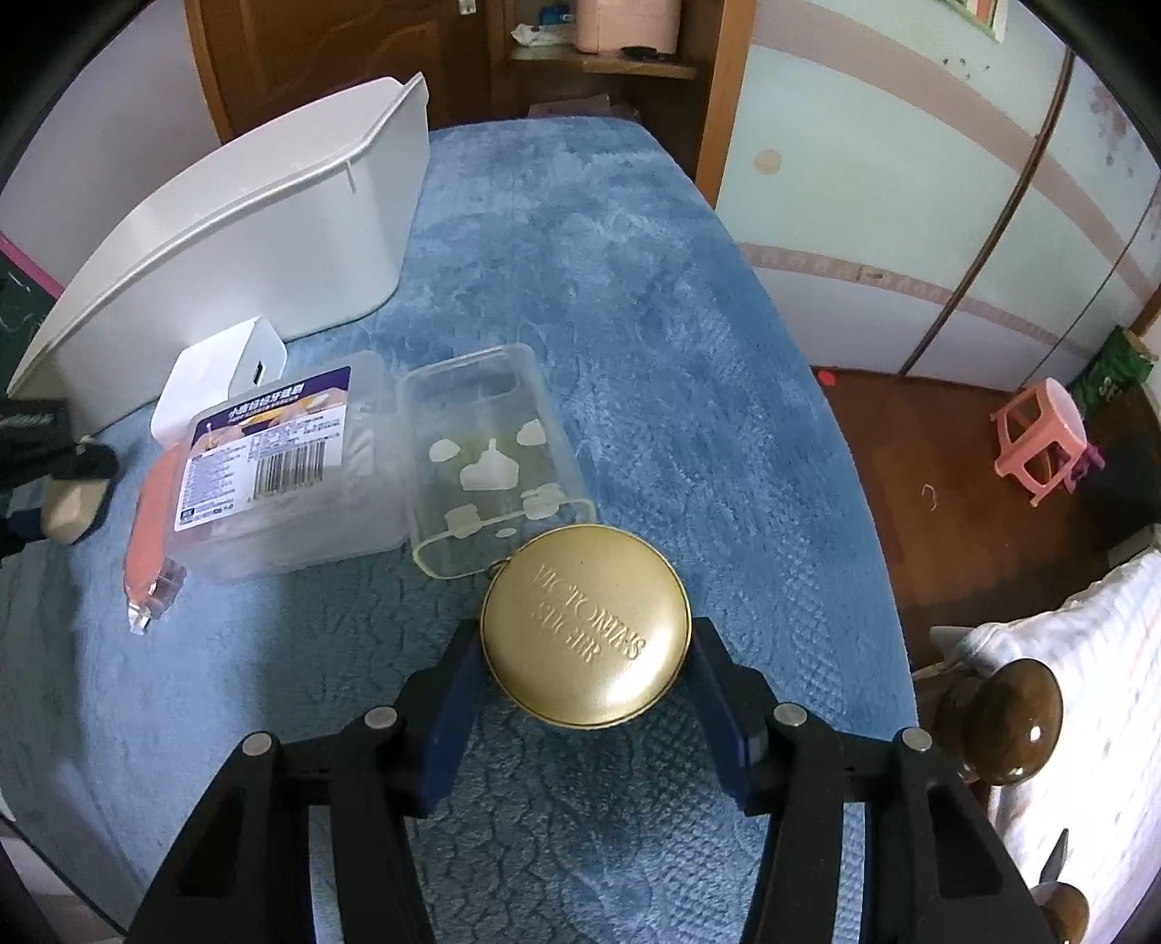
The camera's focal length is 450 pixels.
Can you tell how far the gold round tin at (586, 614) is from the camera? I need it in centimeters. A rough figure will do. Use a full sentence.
The distance from the camera to the gold round tin at (586, 614) is 10 cm.
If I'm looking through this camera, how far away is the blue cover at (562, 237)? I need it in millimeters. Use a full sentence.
Measured from the camera, the blue cover at (562, 237) is 197 mm away.
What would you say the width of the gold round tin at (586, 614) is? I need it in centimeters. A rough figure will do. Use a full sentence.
To grasp the gold round tin at (586, 614), the gripper must open about 5 cm.
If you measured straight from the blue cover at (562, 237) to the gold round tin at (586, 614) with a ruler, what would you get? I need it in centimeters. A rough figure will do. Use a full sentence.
From the blue cover at (562, 237) to the gold round tin at (586, 614) it is 19 cm.
